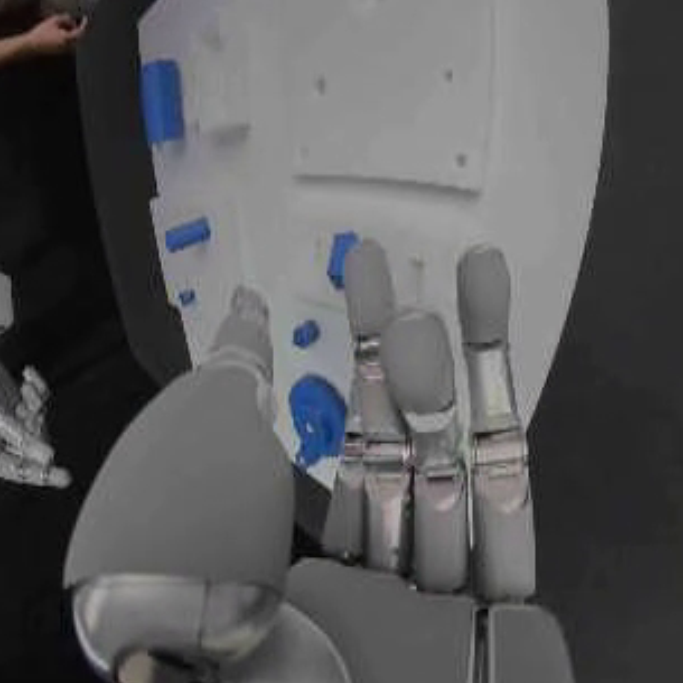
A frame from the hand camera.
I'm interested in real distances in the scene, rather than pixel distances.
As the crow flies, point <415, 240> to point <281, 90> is 113 mm.
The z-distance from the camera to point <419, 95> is 119 mm.
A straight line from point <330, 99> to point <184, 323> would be 295 mm long.
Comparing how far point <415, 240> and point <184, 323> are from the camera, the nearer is point <415, 240>.
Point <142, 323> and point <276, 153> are 448 mm apart.
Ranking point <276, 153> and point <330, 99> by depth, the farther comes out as point <276, 153>.
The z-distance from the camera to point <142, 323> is 484 mm.
